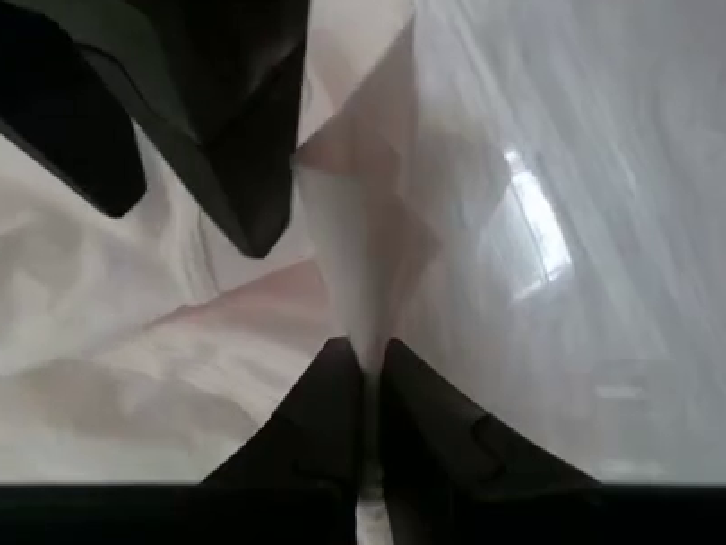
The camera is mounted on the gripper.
The distance from the camera to the spot at pixel 547,4 is 15.2 centimetres.
From where the picture was taken, the spot at pixel 581,384 is about 14.4 centimetres away.
The segment joining the spot at pixel 230,384 and the spot at pixel 547,4 has a length of 12.8 centimetres.
